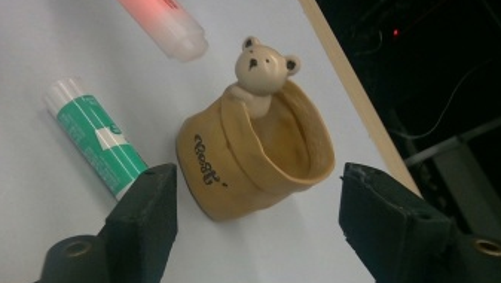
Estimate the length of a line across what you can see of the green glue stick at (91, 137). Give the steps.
Physical span ≈ 2.5 cm
Edge pixels: (77, 149), (113, 120)
Span in pixels = √((113 − 77)² + (149 − 120)²) = 46 px
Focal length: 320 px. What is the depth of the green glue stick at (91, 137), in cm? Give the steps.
Depth = focal length × physical span / span in pixels = 320 × 2.5 / 46 = 17.4 cm
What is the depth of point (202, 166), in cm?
19.6
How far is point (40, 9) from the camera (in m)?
0.217
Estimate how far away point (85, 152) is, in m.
0.179
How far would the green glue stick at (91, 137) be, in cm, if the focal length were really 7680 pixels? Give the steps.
Depth = focal length × physical span / span in pixels = 7680 × 2.5 / 46 = 417.4 cm
